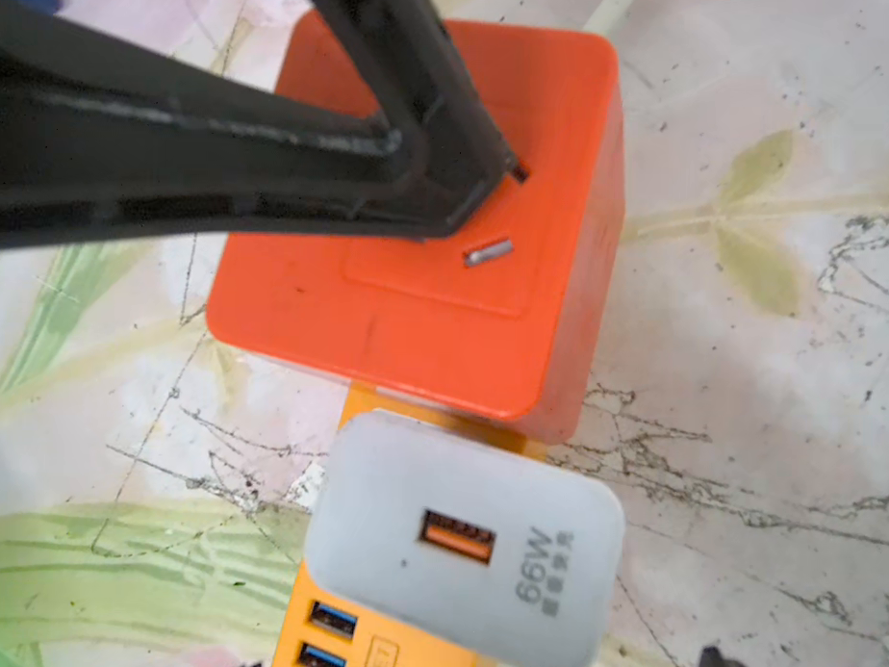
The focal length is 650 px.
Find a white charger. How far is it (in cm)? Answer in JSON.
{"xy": [461, 535], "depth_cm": 12.0}
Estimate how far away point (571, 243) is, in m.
0.120
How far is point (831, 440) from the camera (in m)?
0.166
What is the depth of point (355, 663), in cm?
15.4
